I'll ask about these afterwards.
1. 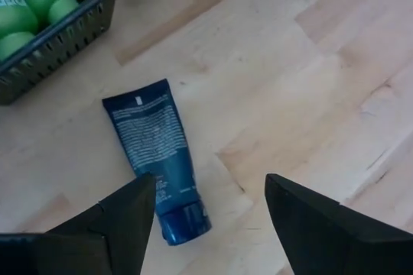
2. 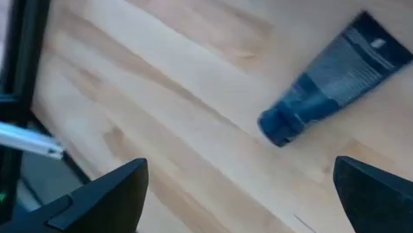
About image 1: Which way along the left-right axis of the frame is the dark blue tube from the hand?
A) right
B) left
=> B)
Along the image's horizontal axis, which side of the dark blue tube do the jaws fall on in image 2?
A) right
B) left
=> B)
